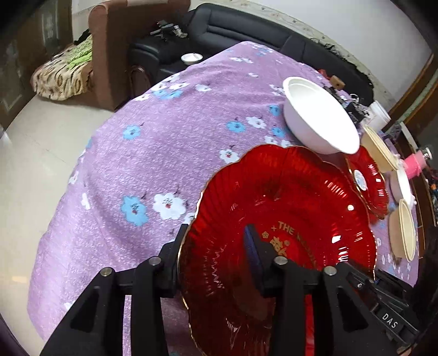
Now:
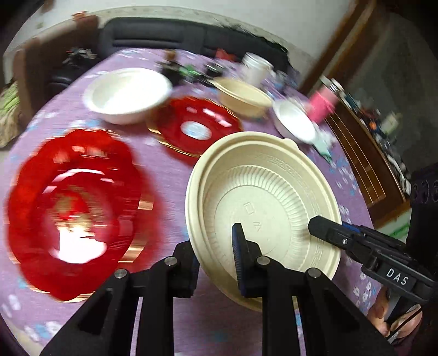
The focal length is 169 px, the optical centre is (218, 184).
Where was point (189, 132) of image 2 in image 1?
[357, 181]
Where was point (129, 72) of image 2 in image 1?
[311, 86]
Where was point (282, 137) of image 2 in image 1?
[393, 195]
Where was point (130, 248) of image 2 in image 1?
hidden
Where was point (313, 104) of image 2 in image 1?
[407, 163]
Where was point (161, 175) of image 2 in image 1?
hidden
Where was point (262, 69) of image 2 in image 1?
[384, 120]
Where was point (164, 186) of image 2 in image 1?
hidden
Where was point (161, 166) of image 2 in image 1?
hidden
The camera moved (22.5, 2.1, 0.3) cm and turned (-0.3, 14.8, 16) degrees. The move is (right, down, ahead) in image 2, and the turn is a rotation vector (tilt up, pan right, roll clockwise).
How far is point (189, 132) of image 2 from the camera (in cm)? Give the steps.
In image 1: (357, 181)
Lens distortion: too large to triangulate
Depth ~ 28.0 cm
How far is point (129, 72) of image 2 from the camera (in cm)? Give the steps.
In image 1: (311, 86)
Lens distortion: too large to triangulate
Depth ~ 24.8 cm
